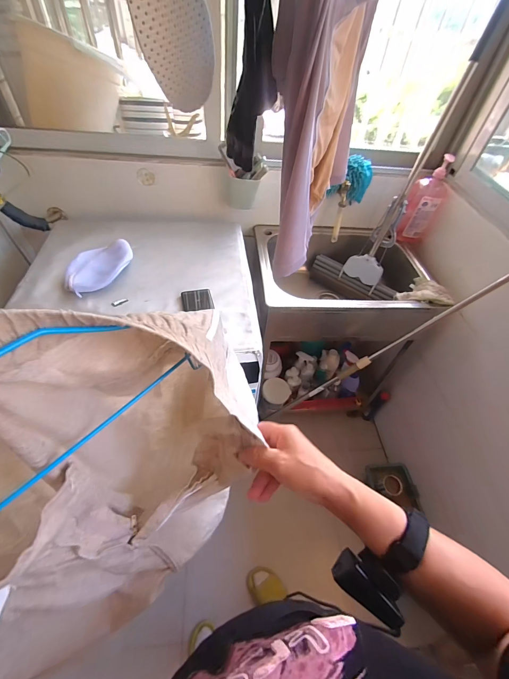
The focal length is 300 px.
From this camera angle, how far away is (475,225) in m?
0.90

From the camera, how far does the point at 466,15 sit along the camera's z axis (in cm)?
113.8

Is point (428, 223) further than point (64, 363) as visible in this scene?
Yes

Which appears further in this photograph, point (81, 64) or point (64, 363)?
point (81, 64)

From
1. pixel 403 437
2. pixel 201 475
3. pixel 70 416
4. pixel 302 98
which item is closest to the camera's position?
pixel 70 416

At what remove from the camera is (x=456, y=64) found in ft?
4.02

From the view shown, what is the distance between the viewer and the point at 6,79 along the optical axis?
936mm

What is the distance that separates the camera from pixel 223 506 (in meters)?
0.47

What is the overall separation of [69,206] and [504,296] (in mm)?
1368

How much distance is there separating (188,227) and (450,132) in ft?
3.08

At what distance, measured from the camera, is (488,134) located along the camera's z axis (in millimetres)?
893

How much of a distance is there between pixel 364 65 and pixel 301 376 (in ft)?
4.61

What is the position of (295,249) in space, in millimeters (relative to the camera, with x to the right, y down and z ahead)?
(49, -108, 356)

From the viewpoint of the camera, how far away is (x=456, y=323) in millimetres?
968

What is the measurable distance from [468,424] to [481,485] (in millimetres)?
205

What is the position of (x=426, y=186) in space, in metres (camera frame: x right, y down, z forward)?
(0.587, -0.520, 1.015)

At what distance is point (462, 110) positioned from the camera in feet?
3.14

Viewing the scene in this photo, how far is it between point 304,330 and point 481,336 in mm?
550

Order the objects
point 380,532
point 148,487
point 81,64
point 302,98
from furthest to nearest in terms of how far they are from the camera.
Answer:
1. point 81,64
2. point 148,487
3. point 380,532
4. point 302,98

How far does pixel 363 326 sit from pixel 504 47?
0.84 meters

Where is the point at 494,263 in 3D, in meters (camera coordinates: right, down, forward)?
(0.675, -0.215, 0.839)

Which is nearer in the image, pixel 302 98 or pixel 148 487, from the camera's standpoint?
pixel 302 98

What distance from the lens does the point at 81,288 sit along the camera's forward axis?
2.391ft
